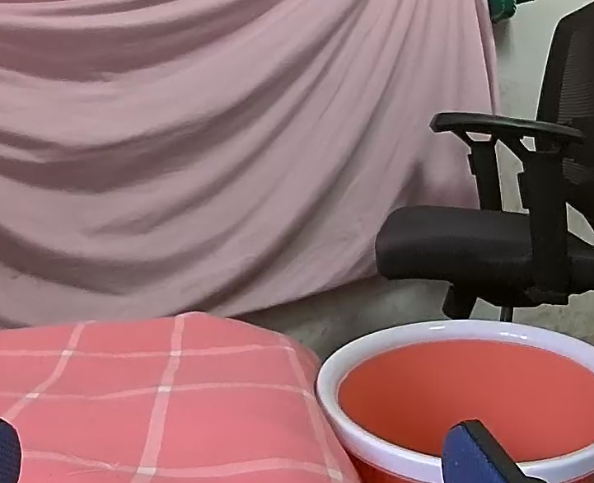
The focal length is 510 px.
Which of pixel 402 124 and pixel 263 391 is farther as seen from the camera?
pixel 402 124

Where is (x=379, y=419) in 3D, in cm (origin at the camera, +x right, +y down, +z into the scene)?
(8.5, 17.3, 47.6)

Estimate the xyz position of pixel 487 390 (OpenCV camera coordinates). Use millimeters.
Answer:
(204, 151, 492)

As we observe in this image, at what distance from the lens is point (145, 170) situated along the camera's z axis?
1.157m

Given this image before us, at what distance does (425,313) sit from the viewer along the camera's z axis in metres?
1.411

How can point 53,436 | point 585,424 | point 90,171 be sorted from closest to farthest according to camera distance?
1. point 53,436
2. point 585,424
3. point 90,171

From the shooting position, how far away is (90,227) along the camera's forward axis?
3.718ft

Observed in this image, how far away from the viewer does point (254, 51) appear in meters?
1.170

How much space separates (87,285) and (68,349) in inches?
30.57

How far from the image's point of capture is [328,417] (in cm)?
34.7

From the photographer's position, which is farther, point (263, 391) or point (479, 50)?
point (479, 50)

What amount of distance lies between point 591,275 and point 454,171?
633 millimetres

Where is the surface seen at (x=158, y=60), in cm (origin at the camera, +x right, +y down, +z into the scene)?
(-32.3, -44.3, 114.3)

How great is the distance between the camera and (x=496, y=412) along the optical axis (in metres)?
0.487

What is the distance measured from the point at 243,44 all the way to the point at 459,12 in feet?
1.957

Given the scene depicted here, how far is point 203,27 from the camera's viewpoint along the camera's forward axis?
114.4 centimetres

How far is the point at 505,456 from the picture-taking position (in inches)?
3.56

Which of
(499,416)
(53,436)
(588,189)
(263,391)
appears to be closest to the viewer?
(53,436)

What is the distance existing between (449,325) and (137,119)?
0.892 metres

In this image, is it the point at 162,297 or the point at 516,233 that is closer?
the point at 516,233

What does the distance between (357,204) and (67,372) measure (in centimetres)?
97.1

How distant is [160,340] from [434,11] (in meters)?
1.165

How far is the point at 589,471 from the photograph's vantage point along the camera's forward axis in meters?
0.259
